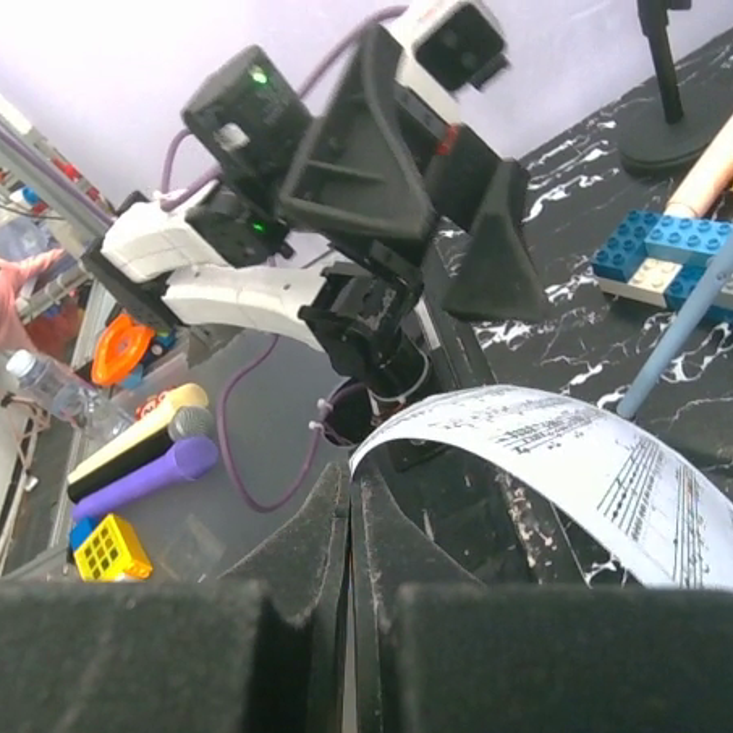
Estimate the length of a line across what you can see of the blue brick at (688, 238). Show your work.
Real size ~ 3.7 cm
Opposite edges: (686, 264), (691, 219)
Size in the image = sqrt((691 - 686)**2 + (264 - 219)**2) = 45 px
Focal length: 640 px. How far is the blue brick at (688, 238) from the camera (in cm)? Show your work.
Distance from the camera = focal length * real size / size in the image = 640 * 3.7 / 45 = 52.6 cm
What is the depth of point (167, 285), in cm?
65.0
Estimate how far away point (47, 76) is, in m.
0.681
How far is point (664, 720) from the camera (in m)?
0.029
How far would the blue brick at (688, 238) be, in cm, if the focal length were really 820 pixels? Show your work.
Distance from the camera = focal length * real size / size in the image = 820 * 3.7 / 45 = 67.4 cm
